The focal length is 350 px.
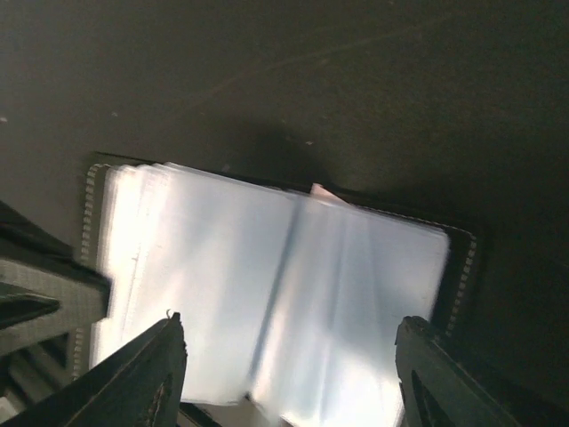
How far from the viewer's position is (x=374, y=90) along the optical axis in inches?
5.73

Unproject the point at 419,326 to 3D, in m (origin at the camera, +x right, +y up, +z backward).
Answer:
(0.033, -0.026, -0.081)

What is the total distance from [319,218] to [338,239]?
12 mm

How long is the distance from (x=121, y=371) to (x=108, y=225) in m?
0.082

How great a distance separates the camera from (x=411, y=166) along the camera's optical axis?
13.7 centimetres

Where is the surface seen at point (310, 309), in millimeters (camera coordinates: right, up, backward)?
(12, -39, -143)

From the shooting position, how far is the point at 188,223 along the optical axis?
0.133 metres

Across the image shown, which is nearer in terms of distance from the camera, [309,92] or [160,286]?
[160,286]

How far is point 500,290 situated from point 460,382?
7.5 centimetres

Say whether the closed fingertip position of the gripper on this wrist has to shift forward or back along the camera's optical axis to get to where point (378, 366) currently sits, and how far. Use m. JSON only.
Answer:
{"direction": "forward", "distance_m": 0.035}

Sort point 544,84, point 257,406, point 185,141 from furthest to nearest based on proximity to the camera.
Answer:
point 185,141 > point 257,406 > point 544,84

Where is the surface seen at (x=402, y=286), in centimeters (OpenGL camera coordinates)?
(4.5, -2.6, -12.9)

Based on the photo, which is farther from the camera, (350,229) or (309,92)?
(309,92)

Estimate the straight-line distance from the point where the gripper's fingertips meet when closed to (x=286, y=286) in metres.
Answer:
0.053

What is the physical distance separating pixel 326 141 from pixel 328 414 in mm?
114

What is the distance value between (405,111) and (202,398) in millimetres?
145

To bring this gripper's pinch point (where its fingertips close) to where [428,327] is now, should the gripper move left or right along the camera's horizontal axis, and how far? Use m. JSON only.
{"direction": "right", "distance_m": 0.032}

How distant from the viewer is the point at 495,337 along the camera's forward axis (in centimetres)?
12.0

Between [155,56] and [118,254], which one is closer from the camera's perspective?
[118,254]

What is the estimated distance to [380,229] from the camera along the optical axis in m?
0.133

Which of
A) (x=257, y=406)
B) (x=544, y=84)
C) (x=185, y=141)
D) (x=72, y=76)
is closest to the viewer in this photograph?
(x=544, y=84)

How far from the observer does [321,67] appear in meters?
0.158

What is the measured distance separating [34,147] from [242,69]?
0.210m

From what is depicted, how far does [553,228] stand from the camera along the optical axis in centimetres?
11.4

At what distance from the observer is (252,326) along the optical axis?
149mm

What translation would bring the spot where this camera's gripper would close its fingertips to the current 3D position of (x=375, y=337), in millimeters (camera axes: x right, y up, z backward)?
(33, -13, -36)

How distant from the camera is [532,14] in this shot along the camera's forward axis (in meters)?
0.120
